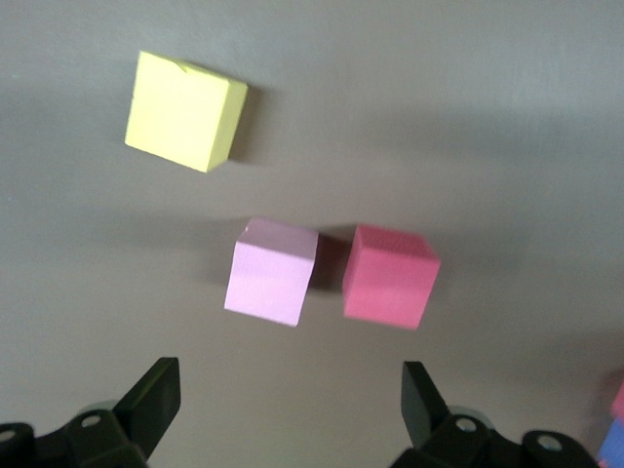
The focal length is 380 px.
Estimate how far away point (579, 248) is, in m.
0.334
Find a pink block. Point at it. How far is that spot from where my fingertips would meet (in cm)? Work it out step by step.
Where the fingertips would meet: pixel (291, 381), depth ≈ 16.4 cm
Pink block: pixel (393, 265), depth ≈ 28.3 cm
Ahead = object depth - fingertip depth = 28.3 - 16.4 = 11.9 cm
Right of the fingertips ≈ 6.9 cm
Down from the fingertips ≈ -4.2 cm
Total distance = √(ahead² + right² + down²) = √(11.9² + 6.9² + (-4.2)²) = 14.4 cm
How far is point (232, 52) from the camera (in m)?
0.290
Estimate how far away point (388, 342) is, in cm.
37.8
